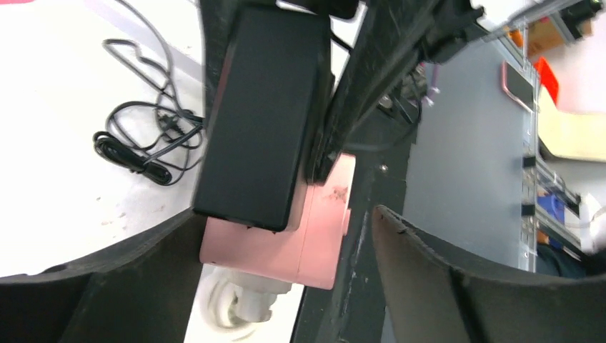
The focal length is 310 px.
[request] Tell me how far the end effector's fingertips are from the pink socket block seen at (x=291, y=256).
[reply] About 2.7 cm
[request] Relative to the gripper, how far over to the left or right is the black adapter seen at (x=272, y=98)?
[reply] Left: 0.4 cm
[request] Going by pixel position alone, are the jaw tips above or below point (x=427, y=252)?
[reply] Above
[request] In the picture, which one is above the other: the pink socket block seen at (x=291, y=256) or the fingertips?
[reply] The fingertips
